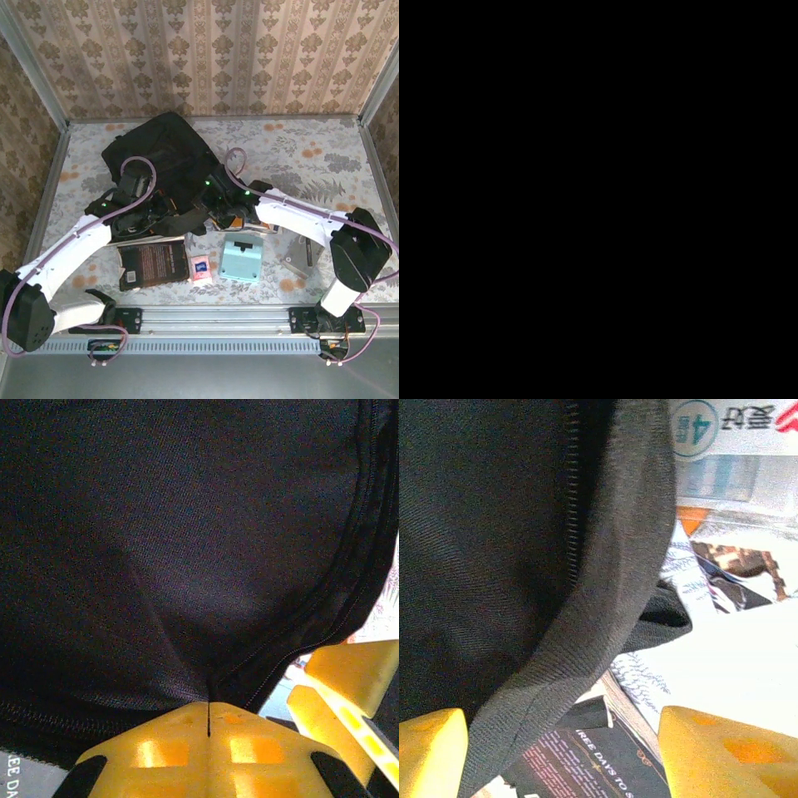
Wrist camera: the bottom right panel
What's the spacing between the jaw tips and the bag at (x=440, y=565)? roughly 113 mm
